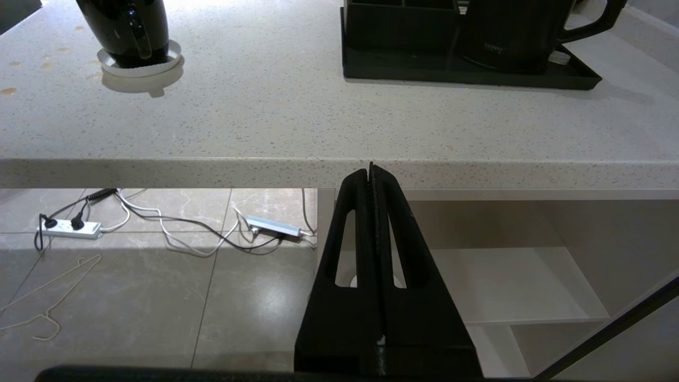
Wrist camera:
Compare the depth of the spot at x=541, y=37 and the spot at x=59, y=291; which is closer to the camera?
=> the spot at x=541, y=37
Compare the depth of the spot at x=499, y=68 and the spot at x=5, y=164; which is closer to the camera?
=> the spot at x=5, y=164
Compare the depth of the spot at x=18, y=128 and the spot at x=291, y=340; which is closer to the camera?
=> the spot at x=18, y=128
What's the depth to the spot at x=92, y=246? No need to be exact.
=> 125 cm
